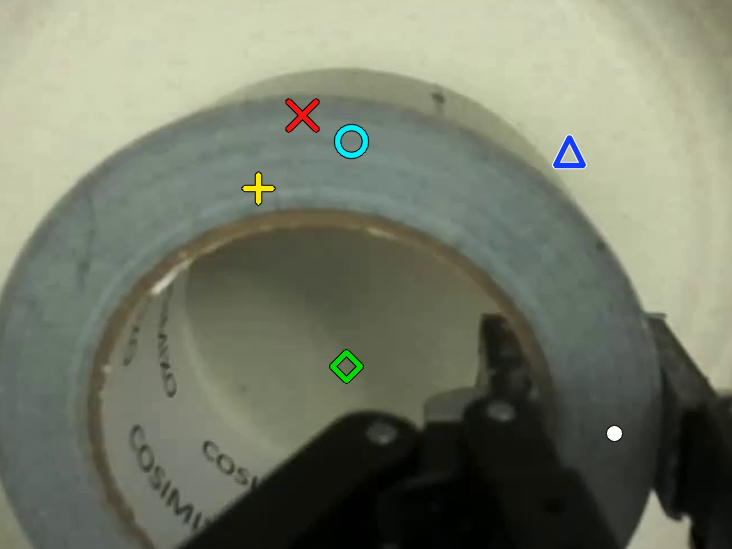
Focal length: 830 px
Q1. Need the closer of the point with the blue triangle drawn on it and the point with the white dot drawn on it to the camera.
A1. the point with the white dot drawn on it

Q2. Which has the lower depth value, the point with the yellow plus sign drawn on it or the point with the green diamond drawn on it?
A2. Looks like the point with the yellow plus sign drawn on it.

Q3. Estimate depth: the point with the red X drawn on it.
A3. It's roughly 0.131 m from the lens.

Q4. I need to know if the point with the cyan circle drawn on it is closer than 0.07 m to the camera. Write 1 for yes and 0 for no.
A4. 0

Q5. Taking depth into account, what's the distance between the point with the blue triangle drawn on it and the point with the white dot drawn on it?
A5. Estimated: 0.073 m.

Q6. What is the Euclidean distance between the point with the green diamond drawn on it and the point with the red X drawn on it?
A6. Close to 0.092 m.

